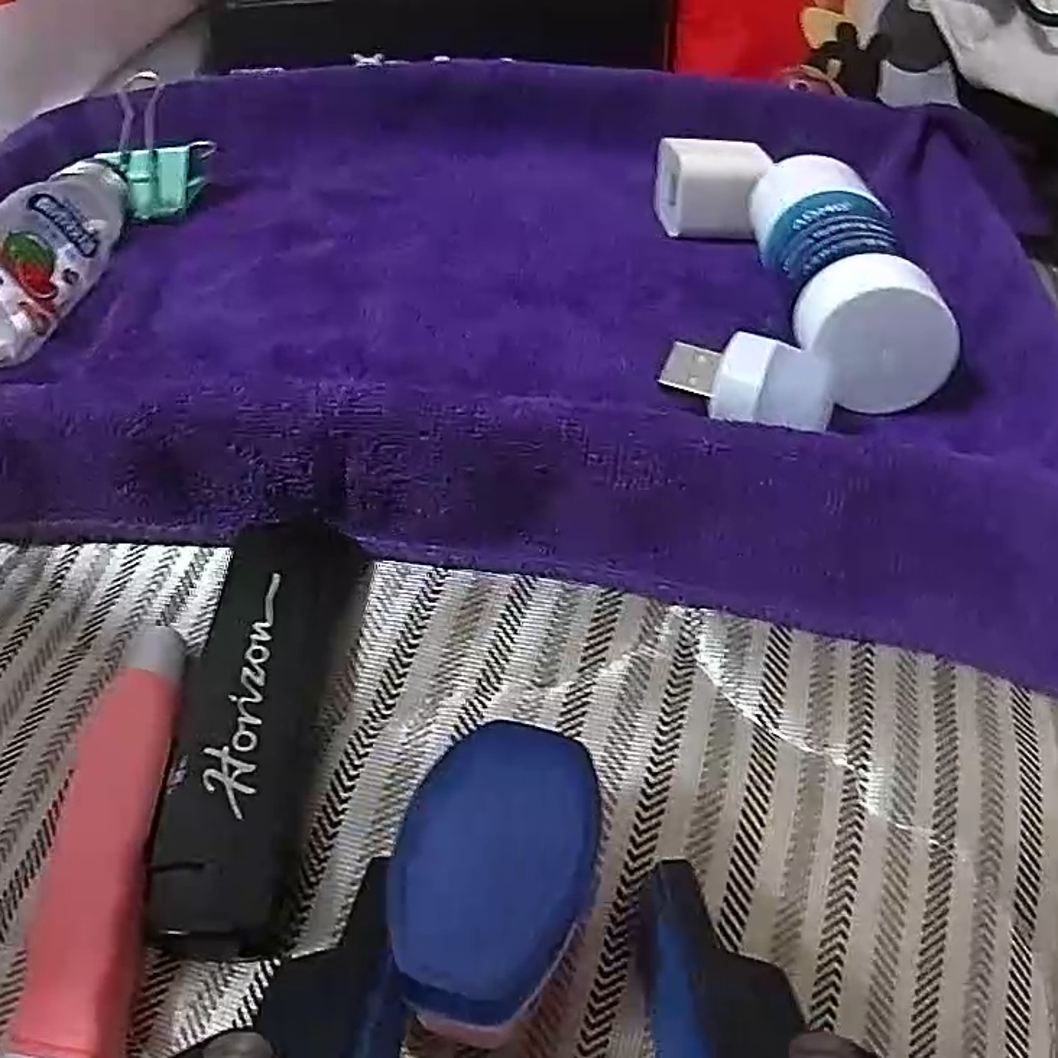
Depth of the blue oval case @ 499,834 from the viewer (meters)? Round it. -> 0.10 meters
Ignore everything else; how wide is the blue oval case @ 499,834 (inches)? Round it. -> 1 inch
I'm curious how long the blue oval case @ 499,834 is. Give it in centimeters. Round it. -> 4 centimeters
